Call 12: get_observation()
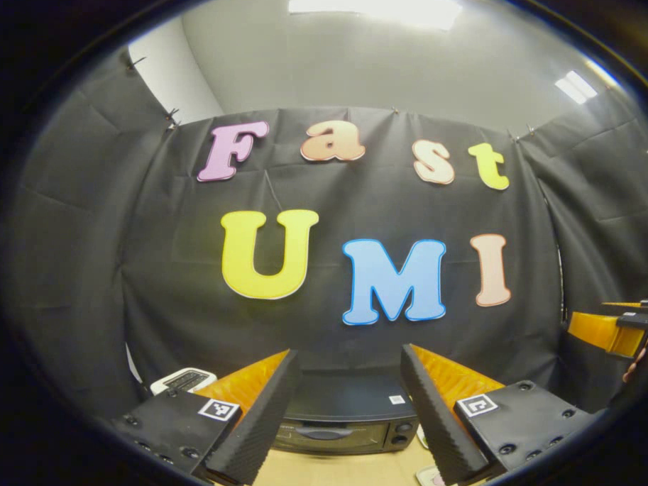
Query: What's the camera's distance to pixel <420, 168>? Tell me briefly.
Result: Maybe 31.3 inches.
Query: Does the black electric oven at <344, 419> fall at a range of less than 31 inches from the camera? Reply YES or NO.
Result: YES
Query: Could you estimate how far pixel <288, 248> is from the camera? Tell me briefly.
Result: Estimated at 28.9 inches.
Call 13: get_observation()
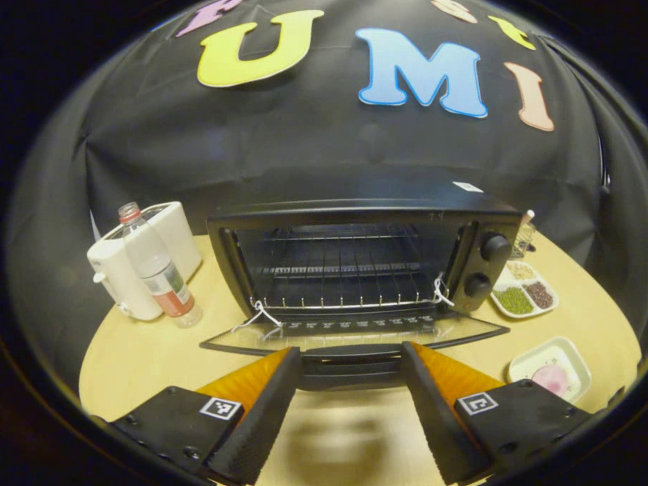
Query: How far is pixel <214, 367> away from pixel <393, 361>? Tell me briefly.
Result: Straight line: 10.0 inches.
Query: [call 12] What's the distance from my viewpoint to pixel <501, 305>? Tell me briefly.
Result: Roughly 26.0 inches from the viewpoint.
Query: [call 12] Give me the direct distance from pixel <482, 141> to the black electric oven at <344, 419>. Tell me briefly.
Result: I'd say 52.7 inches.
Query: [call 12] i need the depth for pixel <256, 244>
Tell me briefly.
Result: About 29.8 inches from the camera.
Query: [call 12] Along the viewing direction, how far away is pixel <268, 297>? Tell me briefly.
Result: 27.6 inches or so.
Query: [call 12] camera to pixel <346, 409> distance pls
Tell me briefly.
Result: Its depth is about 14.7 inches.
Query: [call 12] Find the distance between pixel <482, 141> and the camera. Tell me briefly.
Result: Looks like 32.0 inches.
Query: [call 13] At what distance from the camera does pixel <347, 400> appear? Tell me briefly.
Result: Around 7.8 inches.
